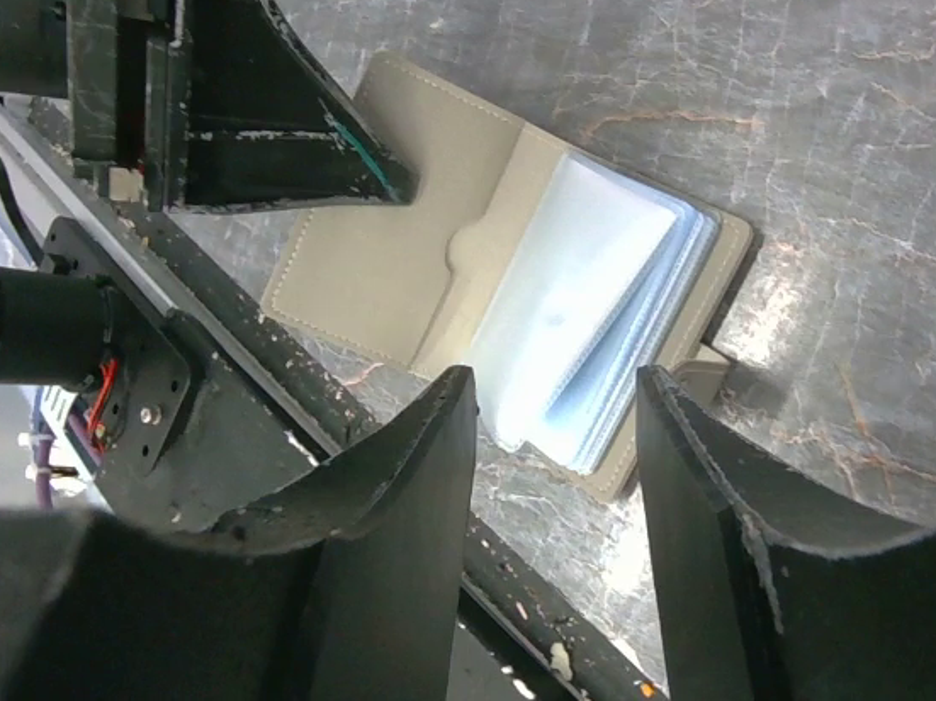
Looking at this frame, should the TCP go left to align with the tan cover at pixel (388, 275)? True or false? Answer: true
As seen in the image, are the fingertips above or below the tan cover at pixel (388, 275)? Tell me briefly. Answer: In the image, the fingertips are below the tan cover at pixel (388, 275).
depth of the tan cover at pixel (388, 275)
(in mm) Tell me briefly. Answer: 265 millimeters, roughly.
